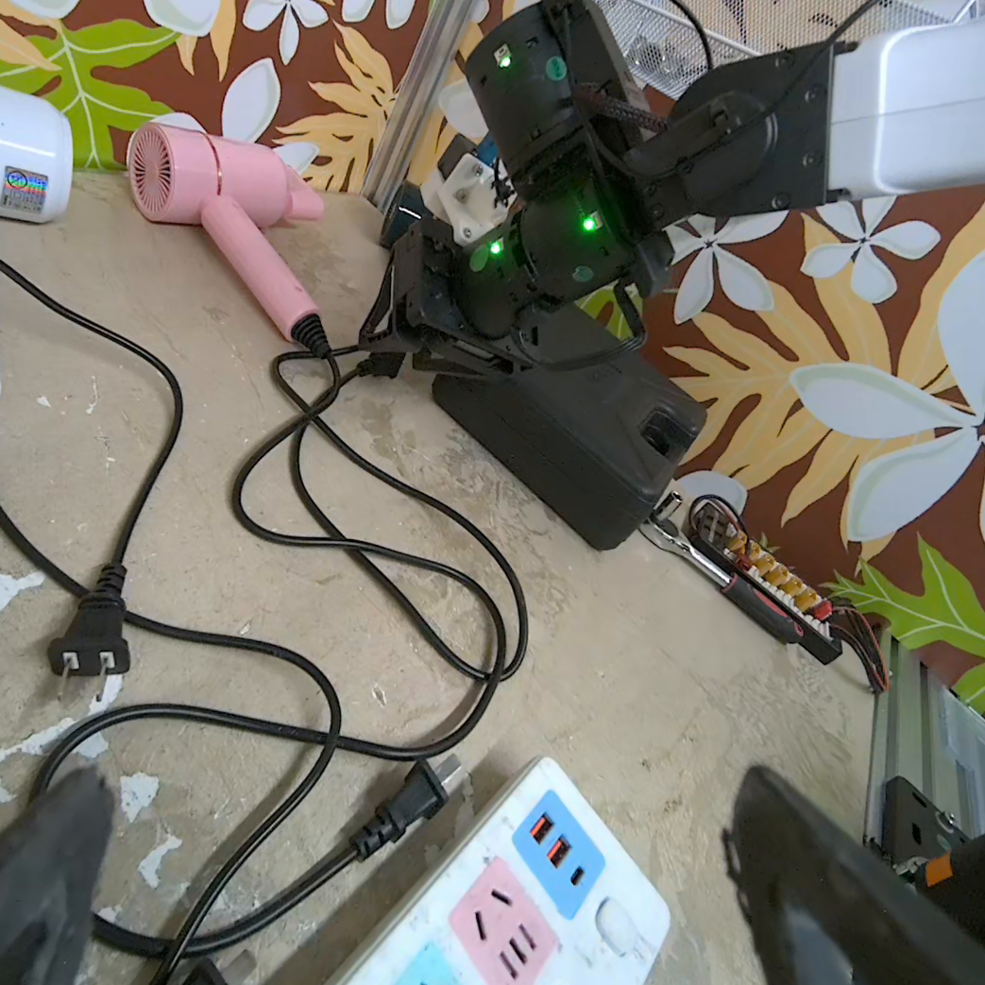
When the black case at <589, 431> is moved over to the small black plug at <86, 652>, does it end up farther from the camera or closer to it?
closer
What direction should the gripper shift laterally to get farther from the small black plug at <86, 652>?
right
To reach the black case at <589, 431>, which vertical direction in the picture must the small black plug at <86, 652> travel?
up
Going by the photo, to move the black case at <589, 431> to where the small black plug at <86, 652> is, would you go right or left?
left
